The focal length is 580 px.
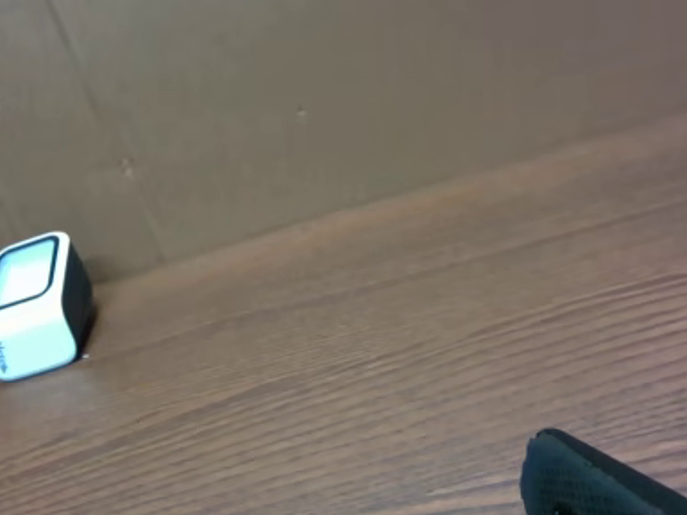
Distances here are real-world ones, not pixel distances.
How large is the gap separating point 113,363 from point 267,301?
144mm

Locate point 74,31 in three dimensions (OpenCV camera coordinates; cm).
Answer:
(-25.6, -21.7, 51.5)

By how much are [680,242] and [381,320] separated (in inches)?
8.26

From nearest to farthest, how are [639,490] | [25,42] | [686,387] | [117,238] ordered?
[639,490], [686,387], [25,42], [117,238]

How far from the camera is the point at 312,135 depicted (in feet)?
1.944

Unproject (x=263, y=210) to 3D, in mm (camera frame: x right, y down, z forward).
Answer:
(-87, -51, 622)

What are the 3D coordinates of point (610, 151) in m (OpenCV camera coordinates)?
(0.249, -0.101, 0.591)

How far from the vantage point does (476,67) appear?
585mm

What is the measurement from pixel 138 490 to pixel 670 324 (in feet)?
1.087

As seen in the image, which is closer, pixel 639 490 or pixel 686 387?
pixel 639 490

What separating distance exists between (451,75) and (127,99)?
1.050 feet

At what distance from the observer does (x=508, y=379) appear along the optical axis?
36.0cm

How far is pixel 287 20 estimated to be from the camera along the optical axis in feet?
1.771

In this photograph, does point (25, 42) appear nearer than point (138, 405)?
No

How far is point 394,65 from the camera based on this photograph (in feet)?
1.880

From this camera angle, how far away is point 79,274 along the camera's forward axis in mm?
542

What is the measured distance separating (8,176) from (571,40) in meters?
0.582

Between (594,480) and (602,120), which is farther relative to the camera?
(602,120)

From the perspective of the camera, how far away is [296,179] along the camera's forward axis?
611 mm

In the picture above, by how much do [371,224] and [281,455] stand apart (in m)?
0.289

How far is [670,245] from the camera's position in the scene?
43.8 cm

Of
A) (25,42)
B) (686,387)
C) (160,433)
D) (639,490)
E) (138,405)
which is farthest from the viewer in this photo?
(25,42)

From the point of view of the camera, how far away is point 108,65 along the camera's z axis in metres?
0.534
